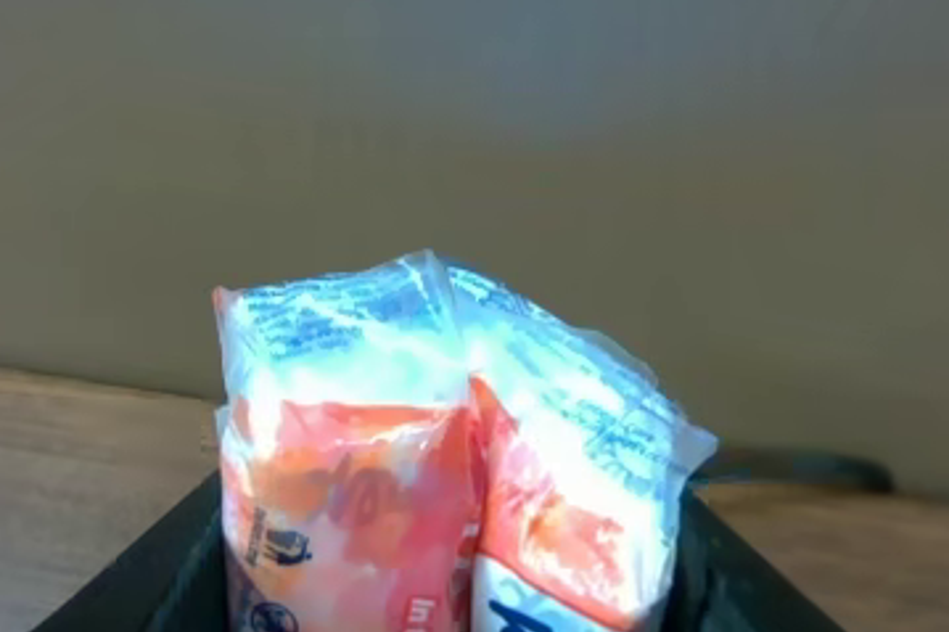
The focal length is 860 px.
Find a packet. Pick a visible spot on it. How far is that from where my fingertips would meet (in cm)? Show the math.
Where the fingertips would meet: pixel (445, 510), depth: about 9.5 cm
Packet: pixel (352, 487), depth: about 7.4 cm
Forward = object depth - fingertip depth = 7.4 - 9.5 = -2.1 cm
Right of the fingertips: about -0.8 cm
Down from the fingertips: about -1.0 cm
Total distance = sqrt(forward^2 + right^2 + down^2) = sqrt((-2.1)^2 + (-0.8)^2 + (-1.0)^2) = 2.5 cm
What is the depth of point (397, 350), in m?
0.08
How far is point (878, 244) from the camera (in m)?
0.22
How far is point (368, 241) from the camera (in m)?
0.26
